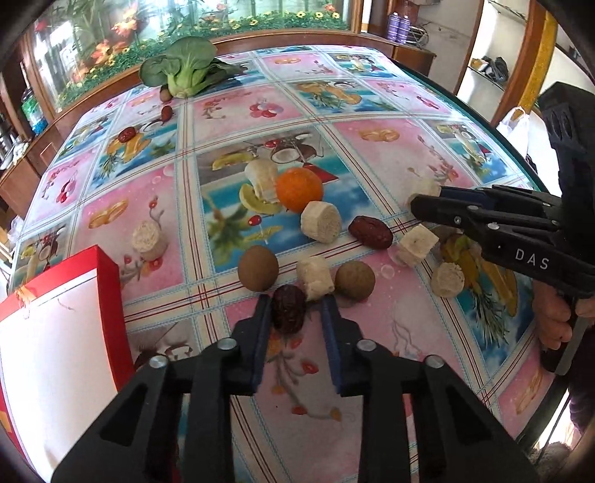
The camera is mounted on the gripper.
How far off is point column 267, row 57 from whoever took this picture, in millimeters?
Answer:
Roughly 348 mm.
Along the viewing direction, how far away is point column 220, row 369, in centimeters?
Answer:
Roughly 6.4 cm from the viewpoint.
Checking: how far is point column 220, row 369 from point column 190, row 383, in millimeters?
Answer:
Close to 14 mm.
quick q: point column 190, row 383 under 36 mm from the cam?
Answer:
No.
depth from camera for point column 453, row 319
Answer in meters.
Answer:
Roughly 0.120 m.
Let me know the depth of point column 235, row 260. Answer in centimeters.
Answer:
Roughly 14.1 cm.
